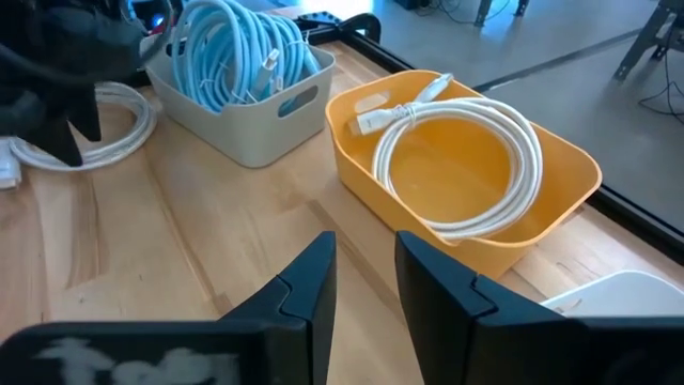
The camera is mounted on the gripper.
I need to move sideways to line up with the light blue coil located at <219, 22>, and the move is 13.2 centimeters left.
Only counting the approach direction, the light blue coil located at <219, 22> is forward of the fingertip plane by 28.8 centimeters.
